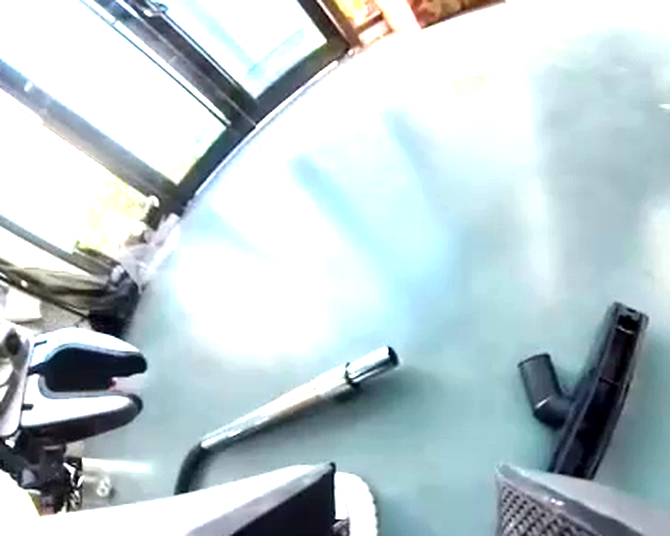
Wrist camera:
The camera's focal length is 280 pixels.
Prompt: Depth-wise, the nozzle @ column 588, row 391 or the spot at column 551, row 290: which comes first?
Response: The nozzle @ column 588, row 391

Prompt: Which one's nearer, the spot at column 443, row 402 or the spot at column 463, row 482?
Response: The spot at column 463, row 482

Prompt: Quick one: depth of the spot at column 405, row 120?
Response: Approximately 758mm

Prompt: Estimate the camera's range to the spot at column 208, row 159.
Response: Approximately 1994mm

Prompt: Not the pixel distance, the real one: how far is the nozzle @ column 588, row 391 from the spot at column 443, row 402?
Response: Approximately 177mm

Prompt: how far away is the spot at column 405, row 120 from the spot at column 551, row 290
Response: Approximately 646mm

